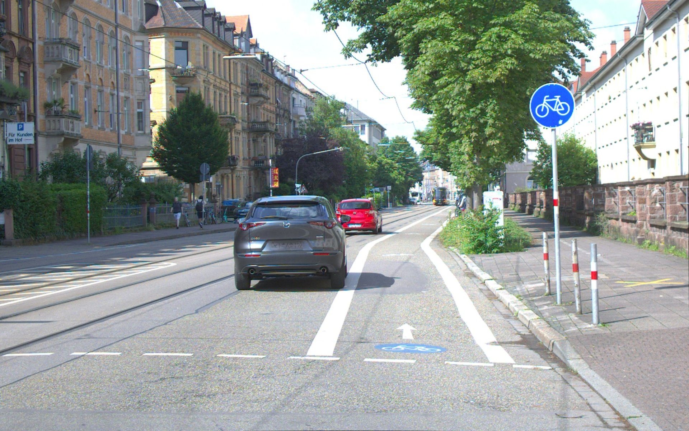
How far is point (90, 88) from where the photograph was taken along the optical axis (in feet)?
228

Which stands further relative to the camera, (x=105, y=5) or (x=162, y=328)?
(x=105, y=5)

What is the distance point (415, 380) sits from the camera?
33.7 ft

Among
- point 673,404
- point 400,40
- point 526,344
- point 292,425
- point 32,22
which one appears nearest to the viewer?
point 292,425

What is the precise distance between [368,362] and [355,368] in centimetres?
48

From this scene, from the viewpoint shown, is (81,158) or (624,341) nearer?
(624,341)

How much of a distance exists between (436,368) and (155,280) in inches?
476

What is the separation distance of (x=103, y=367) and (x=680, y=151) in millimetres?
56262

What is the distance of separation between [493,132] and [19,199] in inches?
658

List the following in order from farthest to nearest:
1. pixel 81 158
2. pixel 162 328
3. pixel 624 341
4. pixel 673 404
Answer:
pixel 81 158 > pixel 162 328 > pixel 624 341 > pixel 673 404

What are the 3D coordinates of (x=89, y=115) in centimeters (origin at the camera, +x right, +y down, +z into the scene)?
(-1355, -509, 6604)

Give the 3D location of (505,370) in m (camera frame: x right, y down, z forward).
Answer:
(1.47, 1.42, 11.06)

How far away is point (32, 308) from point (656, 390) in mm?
10306

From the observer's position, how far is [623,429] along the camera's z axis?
838 cm

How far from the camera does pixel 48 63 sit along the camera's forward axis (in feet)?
206

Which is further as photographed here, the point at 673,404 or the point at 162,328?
the point at 162,328

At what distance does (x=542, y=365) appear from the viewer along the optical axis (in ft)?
37.2

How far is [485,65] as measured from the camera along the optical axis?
36926 millimetres

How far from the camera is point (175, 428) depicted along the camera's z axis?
26.0 feet

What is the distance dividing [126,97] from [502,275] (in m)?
57.9

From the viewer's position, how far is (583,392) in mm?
9898

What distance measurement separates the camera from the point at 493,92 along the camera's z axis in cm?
3750

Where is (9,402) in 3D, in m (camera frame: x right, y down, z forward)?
(-2.42, 1.38, 8.93)
